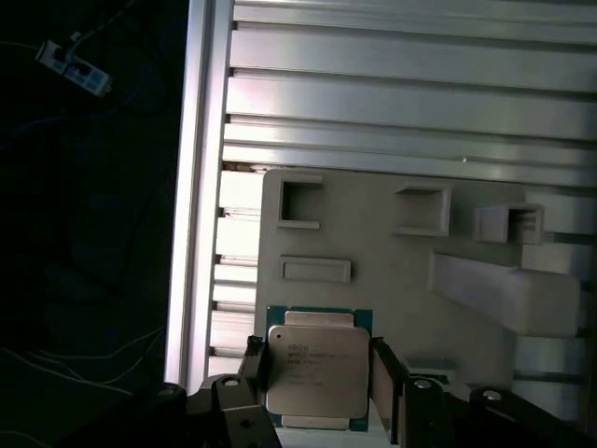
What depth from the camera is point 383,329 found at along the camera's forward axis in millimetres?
306

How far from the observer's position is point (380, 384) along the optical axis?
0.447ft

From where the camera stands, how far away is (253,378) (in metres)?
0.12

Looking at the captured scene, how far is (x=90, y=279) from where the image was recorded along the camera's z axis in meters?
1.16

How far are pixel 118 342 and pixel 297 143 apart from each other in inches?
43.47

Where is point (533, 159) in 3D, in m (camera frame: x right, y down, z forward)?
(0.198, -0.060, 0.307)

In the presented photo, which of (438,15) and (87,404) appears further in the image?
(87,404)

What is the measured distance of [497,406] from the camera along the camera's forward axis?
98 millimetres

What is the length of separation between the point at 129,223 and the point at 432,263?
1.06 meters

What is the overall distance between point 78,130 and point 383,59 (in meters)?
1.14

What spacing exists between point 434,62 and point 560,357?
270 millimetres

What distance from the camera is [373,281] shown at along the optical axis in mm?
304

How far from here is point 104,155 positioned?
1146 millimetres

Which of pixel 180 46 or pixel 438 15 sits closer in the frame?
pixel 438 15

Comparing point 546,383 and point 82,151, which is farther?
point 82,151

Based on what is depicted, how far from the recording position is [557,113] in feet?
1.00

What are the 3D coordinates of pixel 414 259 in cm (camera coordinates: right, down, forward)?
(9.7, 2.4, 30.3)
